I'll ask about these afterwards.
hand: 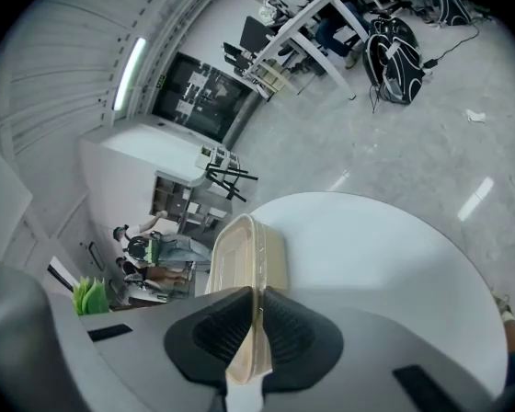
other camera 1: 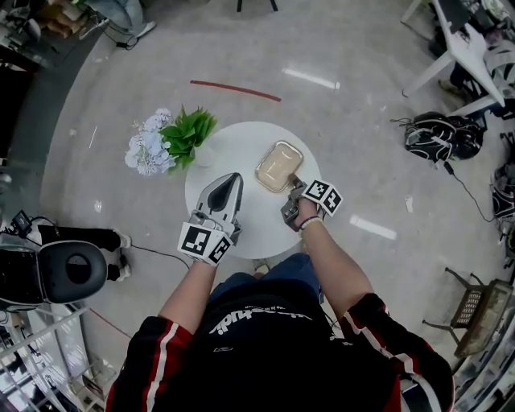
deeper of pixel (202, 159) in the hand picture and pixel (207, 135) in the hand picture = Pixel (207, 135) in the hand picture.
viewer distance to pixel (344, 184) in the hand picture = 0.88 m.
